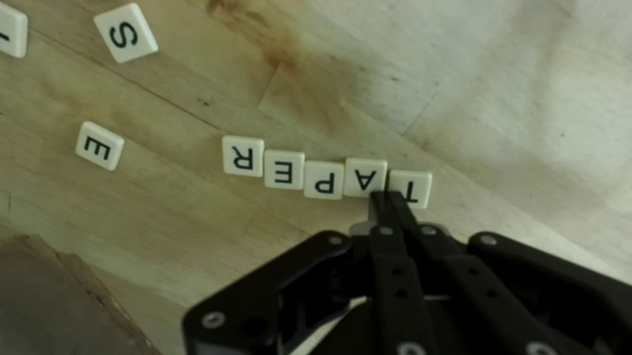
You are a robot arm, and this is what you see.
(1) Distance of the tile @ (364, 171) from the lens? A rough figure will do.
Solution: 7 inches or so.
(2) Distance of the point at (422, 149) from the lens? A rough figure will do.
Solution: 6 inches or so.
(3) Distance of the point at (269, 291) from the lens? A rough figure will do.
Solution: 4 inches or so.
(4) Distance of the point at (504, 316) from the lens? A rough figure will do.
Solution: 3 inches or so.
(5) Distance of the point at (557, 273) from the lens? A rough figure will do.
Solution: 4 inches or so.
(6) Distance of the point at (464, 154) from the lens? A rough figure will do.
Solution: 6 inches or so.
